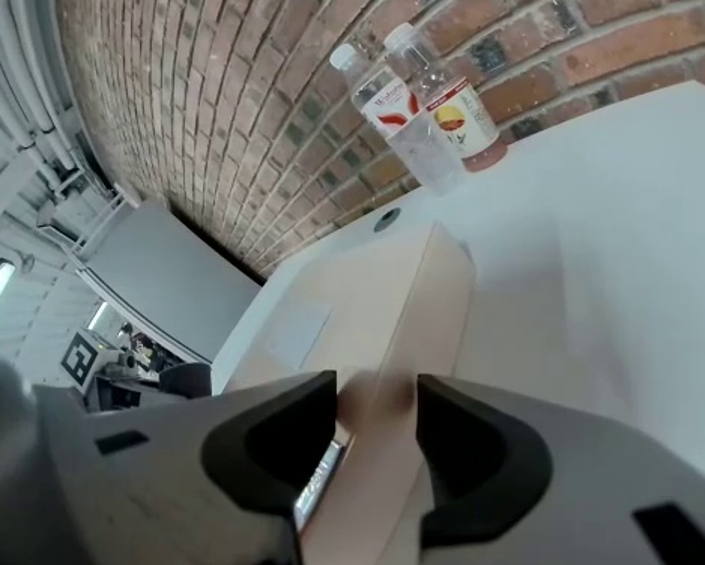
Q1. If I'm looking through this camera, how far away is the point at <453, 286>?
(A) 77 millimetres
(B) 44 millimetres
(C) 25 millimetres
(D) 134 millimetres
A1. D

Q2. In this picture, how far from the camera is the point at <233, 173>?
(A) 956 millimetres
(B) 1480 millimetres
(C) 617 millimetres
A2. C

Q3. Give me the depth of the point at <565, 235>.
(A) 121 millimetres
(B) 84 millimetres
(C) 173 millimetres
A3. A

